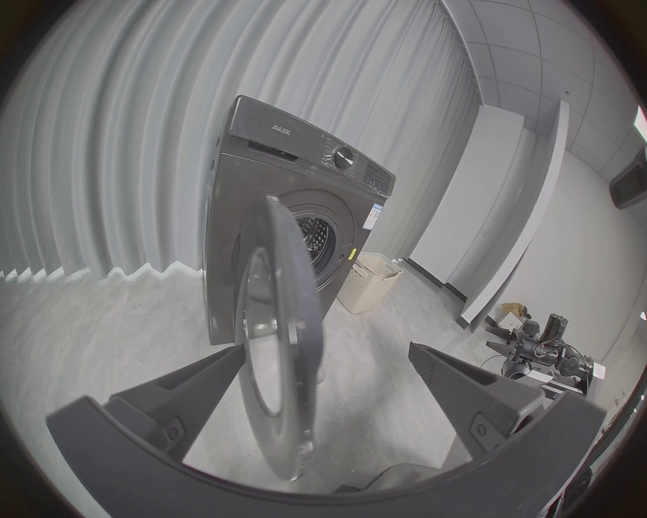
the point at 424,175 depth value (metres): 1.619
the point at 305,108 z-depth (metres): 0.702
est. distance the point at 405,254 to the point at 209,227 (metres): 2.693
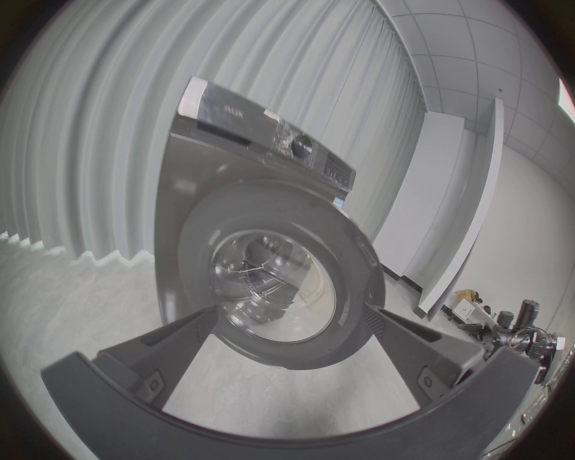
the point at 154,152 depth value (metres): 0.548
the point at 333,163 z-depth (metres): 0.465
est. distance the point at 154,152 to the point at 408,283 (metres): 3.371
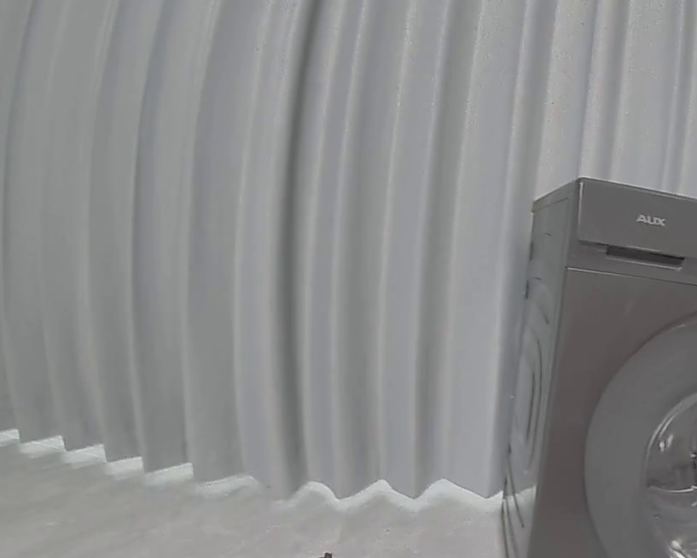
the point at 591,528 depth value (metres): 0.564
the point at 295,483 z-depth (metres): 1.223
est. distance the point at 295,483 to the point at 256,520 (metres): 0.157
